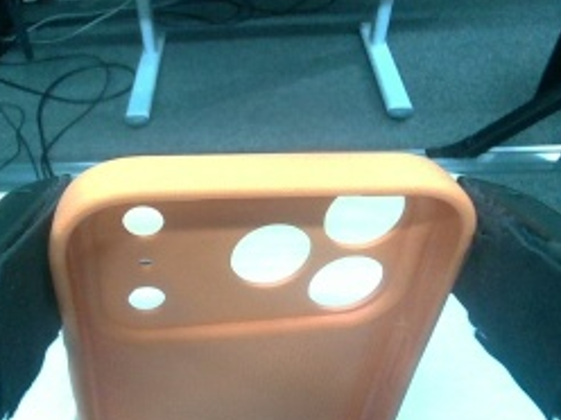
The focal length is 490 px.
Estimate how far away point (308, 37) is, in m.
1.722
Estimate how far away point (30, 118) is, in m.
1.487
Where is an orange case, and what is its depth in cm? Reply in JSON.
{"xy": [240, 366], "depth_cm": 9.9}
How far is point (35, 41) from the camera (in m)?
1.799
